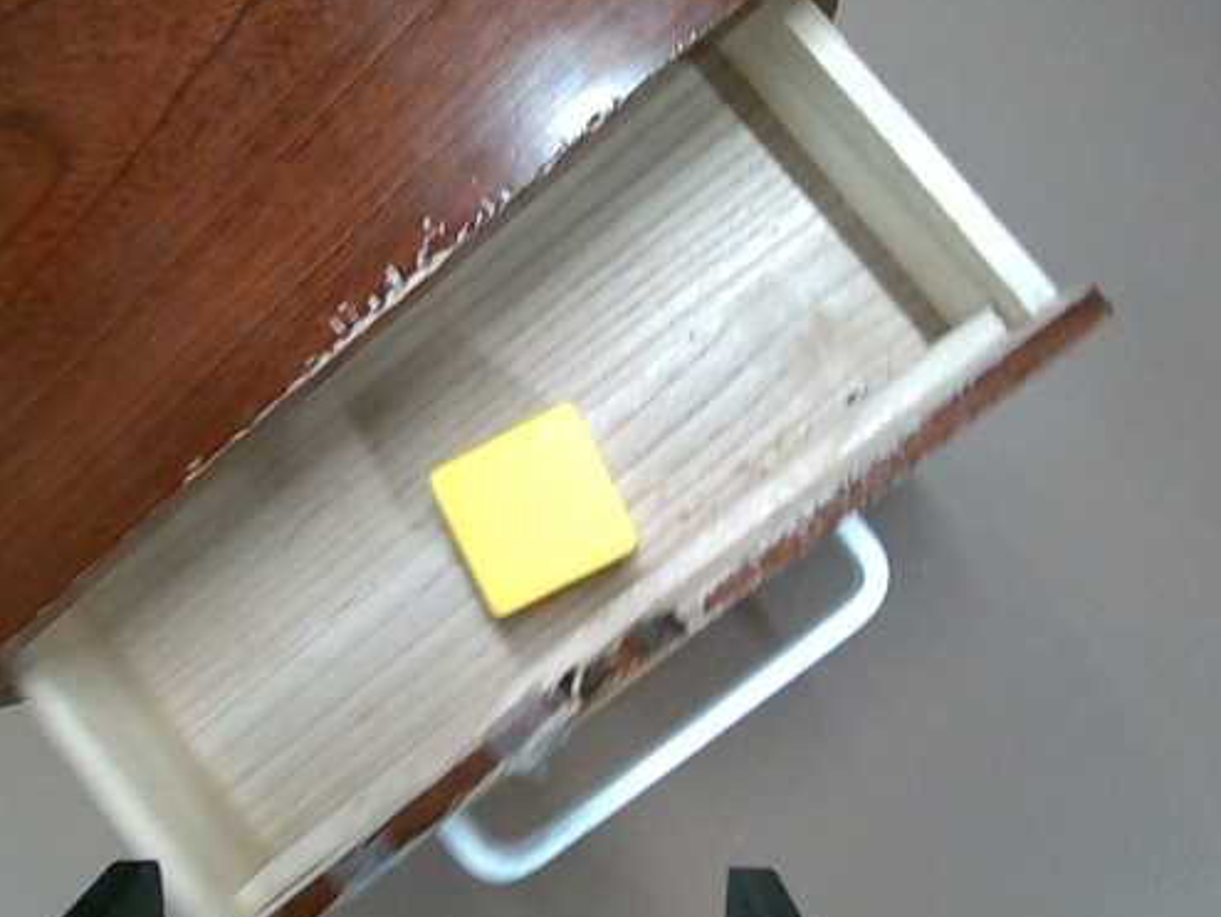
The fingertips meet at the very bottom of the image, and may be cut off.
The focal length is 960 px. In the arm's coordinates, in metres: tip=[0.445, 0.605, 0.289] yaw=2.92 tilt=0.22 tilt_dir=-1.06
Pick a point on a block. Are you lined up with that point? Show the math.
Block: at (535, 505)
Going straight down, the gripper lands at: (534, 768)
Gap right in the picture ≈ 0.000 m
Gap up in the picture ≈ 0.076 m
Picture right, in the arm's axes = (cos(yaw), sin(yaw)) = (cos(2.92), sin(2.92)) = (-0.976, 0.220)
Picture up, in the arm's axes = (-sin(yaw), cos(yaw)) = (-0.220, -0.976)
Move = gap right · picture right + gap up · picture up = 0.000 · (-0.976, 0.220) + 0.076 · (-0.220, -0.976) = (-0.017, -0.074) m
Goal = tip + move = (0.445, 0.605) + (-0.017, -0.074) = (0.428, 0.531) m
Distance to move = √((-0.017)² + (-0.074)²) = 0.076 m
Lined up (within 0.02 m)? 0.076 ≥ 0.02, so no
